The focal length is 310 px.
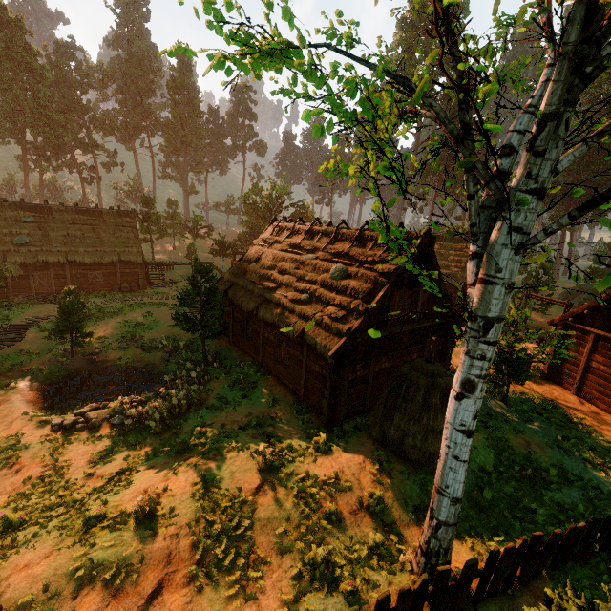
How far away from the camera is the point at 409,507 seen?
8.52 meters

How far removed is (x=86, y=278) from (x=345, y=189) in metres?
56.8

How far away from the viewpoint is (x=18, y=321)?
880 inches

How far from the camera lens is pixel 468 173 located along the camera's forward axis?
17.2ft

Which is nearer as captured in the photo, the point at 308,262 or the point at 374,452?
the point at 374,452

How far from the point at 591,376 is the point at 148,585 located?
2058 cm

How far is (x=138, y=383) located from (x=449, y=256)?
2997 centimetres

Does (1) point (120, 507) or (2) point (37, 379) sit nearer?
(1) point (120, 507)

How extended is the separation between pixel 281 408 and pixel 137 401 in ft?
22.9

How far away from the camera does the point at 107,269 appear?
97.9ft

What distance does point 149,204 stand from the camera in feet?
139

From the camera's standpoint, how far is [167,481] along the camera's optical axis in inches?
340

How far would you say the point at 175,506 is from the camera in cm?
756

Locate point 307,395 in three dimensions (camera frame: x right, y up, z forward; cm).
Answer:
(11, -407, 1377)

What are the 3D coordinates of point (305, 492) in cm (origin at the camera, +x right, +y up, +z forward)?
(1, -505, 826)

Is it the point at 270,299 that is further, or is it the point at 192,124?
the point at 192,124

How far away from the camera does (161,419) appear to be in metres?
12.9

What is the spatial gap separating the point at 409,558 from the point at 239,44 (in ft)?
32.4

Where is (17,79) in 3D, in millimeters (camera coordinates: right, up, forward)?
(-37717, 29586, 40031)

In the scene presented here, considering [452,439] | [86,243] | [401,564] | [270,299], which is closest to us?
[452,439]

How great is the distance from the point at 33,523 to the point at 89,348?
1417 cm

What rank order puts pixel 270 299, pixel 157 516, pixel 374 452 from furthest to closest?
pixel 270 299 > pixel 374 452 > pixel 157 516

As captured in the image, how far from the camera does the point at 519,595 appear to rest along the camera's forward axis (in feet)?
21.1
